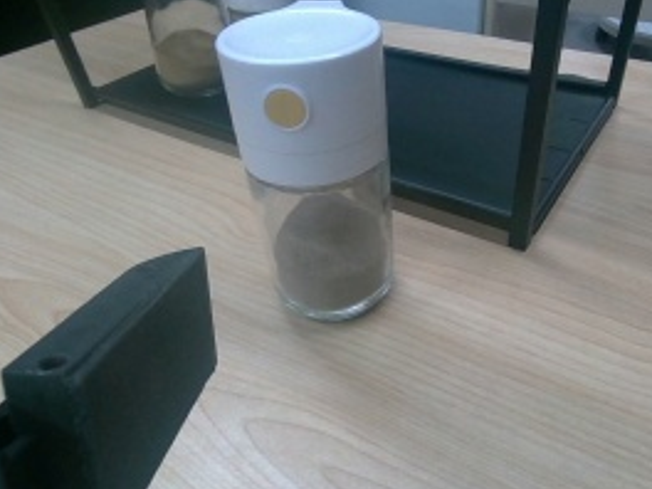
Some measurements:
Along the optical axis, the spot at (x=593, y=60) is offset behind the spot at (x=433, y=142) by 10.5 cm.
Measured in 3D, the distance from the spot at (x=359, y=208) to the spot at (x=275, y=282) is 6.7 cm.
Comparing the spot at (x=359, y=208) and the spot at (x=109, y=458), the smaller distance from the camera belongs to the spot at (x=109, y=458).
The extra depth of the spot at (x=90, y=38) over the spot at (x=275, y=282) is 40.4 cm.
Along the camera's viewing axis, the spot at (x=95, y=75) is 56.9 cm out.
